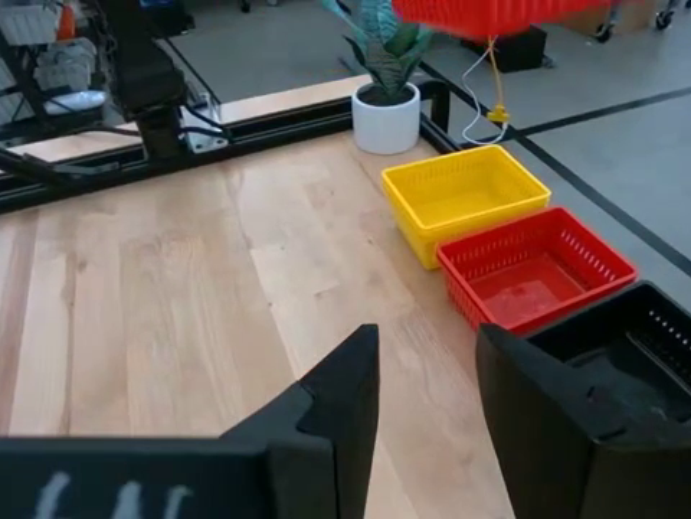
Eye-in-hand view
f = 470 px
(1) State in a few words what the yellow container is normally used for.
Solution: Holding or sorting small items
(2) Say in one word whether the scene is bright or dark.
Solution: Bright
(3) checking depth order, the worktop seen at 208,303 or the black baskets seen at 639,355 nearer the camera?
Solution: The black baskets.
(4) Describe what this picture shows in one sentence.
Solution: A black gripper is held over a wooden tabletop with yellow, red and black plastic baskets along its right side and a potted plant at the back.
